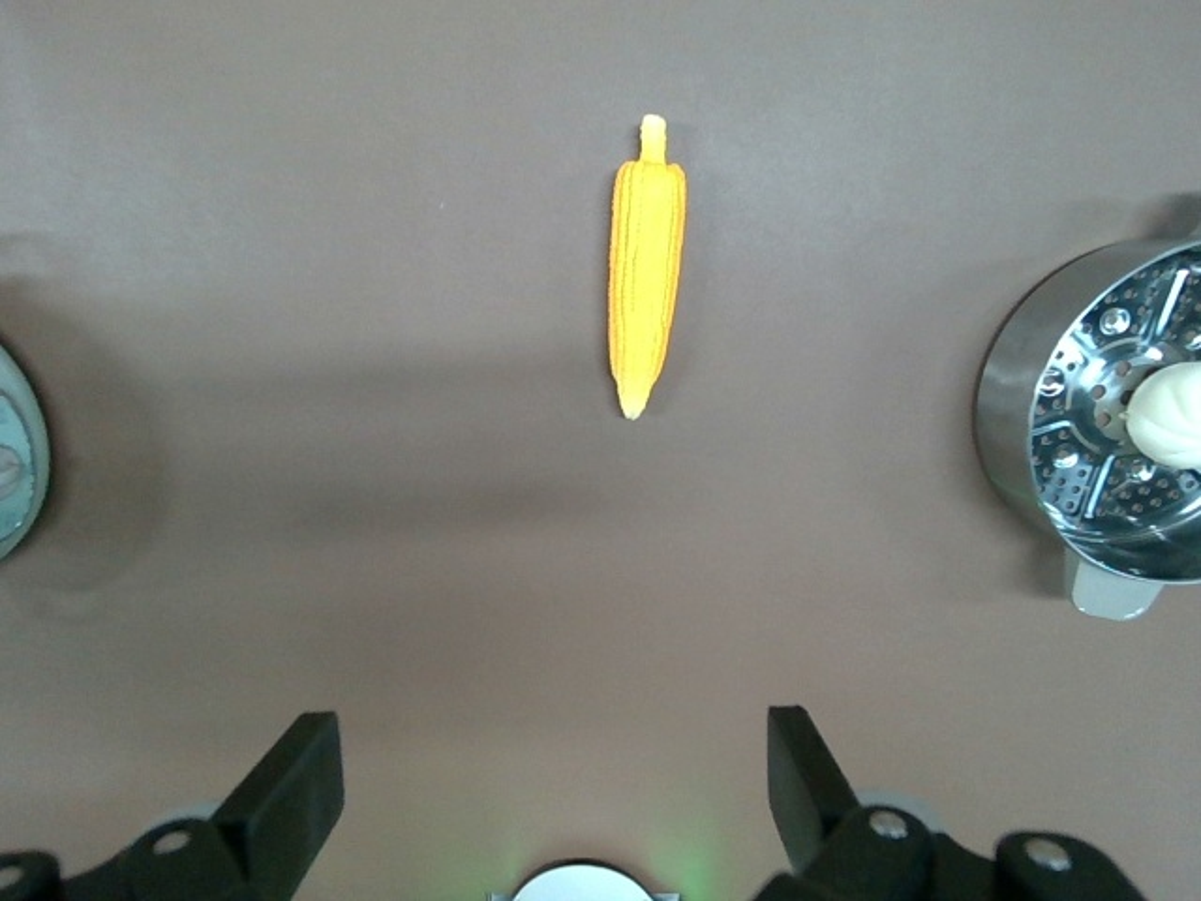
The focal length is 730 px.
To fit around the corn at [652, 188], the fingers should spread 4.7 centimeters.
